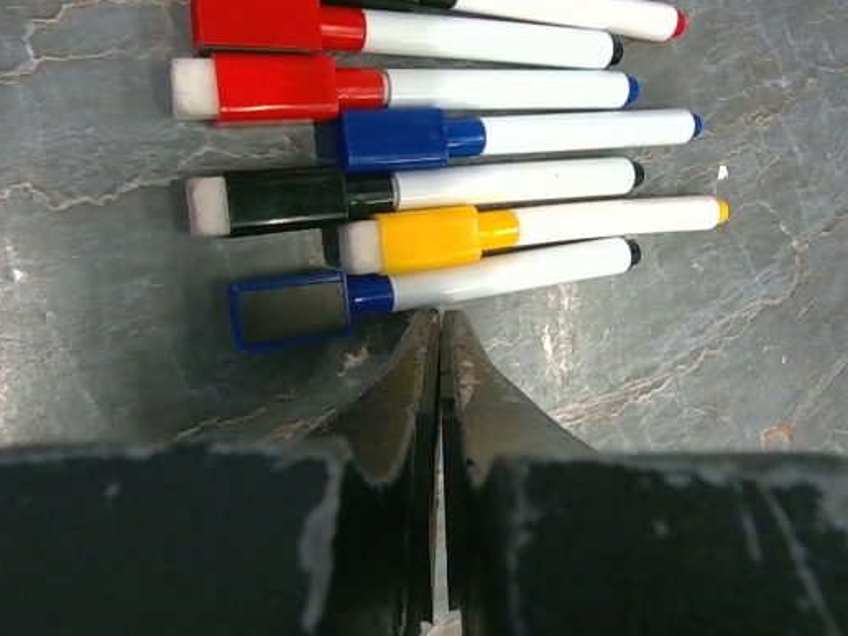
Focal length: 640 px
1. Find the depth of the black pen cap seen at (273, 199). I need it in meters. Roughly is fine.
Along the camera's viewing axis, the black pen cap seen at (273, 199) is 0.12 meters out.
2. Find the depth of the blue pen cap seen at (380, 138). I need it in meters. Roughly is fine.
Along the camera's viewing axis, the blue pen cap seen at (380, 138) is 0.13 meters out.
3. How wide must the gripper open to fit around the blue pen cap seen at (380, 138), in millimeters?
The physical width of the blue pen cap seen at (380, 138) comes out to 13 millimeters.
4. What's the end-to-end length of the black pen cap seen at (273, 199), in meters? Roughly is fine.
Along its longest axis, the black pen cap seen at (273, 199) measures 0.04 meters.
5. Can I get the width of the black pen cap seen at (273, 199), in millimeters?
For the black pen cap seen at (273, 199), the width is 12 millimeters.
